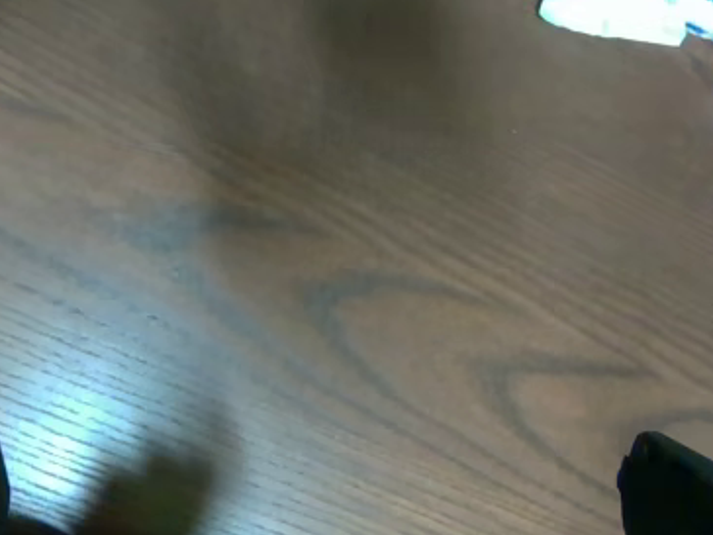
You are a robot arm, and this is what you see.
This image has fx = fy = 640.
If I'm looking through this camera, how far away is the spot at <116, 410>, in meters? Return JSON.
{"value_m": 0.317}

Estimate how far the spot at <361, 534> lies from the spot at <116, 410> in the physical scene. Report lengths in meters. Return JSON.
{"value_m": 0.146}

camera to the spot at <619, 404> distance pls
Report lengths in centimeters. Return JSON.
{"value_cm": 38.7}

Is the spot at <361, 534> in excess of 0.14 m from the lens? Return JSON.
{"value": true}

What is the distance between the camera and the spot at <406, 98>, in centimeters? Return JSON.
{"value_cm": 35.8}

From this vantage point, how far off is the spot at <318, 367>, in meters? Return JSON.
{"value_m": 0.343}

